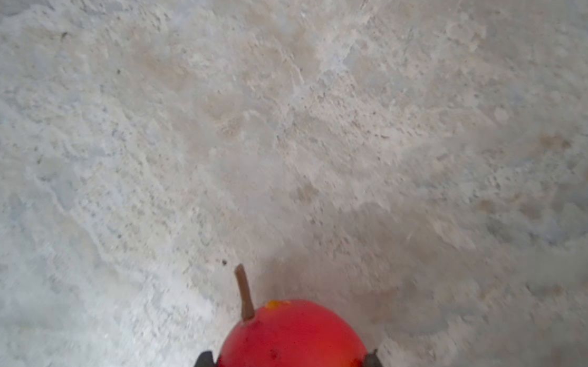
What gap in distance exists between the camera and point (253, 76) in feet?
0.39

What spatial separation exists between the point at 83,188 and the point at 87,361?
0.178 ft

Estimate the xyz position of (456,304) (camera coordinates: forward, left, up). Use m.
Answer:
(0.126, -0.058, -0.040)

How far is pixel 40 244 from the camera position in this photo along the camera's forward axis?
123 mm

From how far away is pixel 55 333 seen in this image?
12.5cm

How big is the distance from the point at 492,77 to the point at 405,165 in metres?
0.04

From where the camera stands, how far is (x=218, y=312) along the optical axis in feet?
0.41

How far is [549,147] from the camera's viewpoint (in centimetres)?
12.2

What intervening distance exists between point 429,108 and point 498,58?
30 millimetres

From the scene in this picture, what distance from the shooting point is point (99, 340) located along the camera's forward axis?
0.12m

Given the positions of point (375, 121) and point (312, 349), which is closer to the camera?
point (312, 349)

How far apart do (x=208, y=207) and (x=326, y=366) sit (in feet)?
0.21

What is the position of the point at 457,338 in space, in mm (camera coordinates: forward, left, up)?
(127, -58, -51)

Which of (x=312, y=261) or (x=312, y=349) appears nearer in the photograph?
(x=312, y=349)

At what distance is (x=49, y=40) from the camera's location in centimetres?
11.9

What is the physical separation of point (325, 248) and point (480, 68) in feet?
0.26

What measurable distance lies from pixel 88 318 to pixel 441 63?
0.14m

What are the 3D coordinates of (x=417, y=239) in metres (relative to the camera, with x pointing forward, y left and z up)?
(0.124, -0.044, -0.018)

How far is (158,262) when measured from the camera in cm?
12.4

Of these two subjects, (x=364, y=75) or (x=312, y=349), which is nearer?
(x=312, y=349)

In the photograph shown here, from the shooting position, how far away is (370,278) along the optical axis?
125 mm
